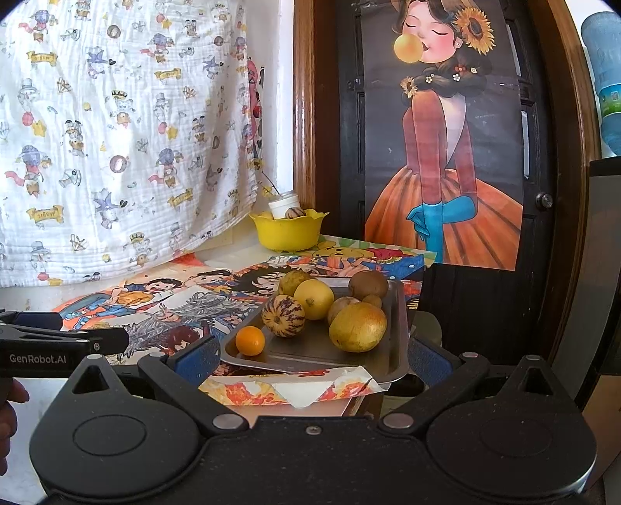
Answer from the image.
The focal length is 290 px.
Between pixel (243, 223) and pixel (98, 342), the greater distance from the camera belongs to pixel (243, 223).
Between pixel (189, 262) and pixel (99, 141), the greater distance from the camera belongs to pixel (189, 262).
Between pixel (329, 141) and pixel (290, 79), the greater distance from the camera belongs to pixel (329, 141).
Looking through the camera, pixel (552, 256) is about 76.1cm away.
